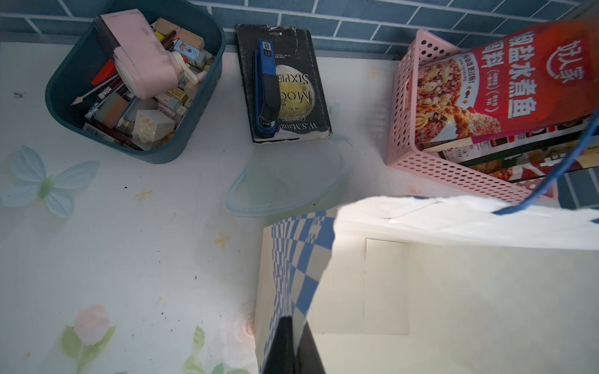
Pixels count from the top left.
Please tell me the depth of the black book @ (291,80) as seen from the camera. Reply in plain English. Answer: Somewhere near 0.393m.
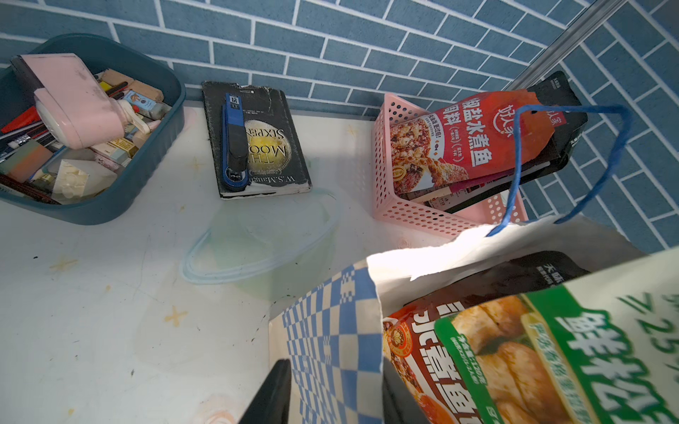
Please tell me the depth of the red-and-brown packet @ (414,341) as seen from the camera. Reply in plain English. Answer: Somewhere near 0.192m.
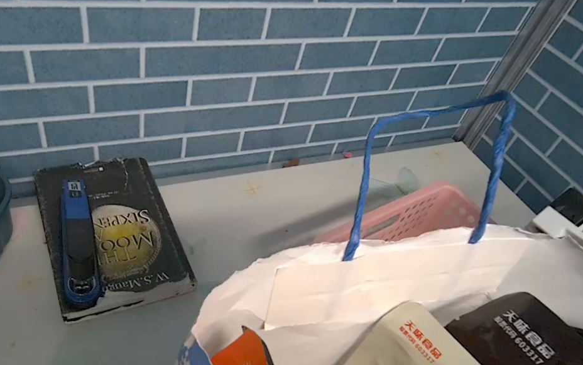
Please tell me the depth of the blue stapler @ (77,245) as seen from the camera. Reply in plain English. Answer: Somewhere near 0.393m.
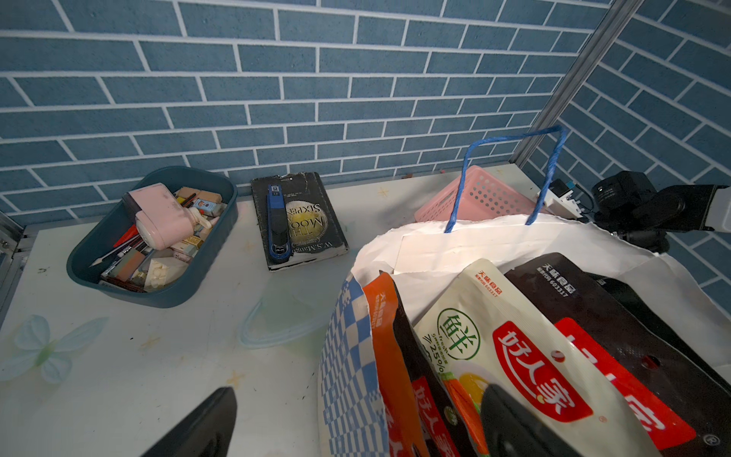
Please tell me the depth of the surface at (611,305) as seen from the camera. Reply in plain English. Answer: Somewhere near 0.187m.
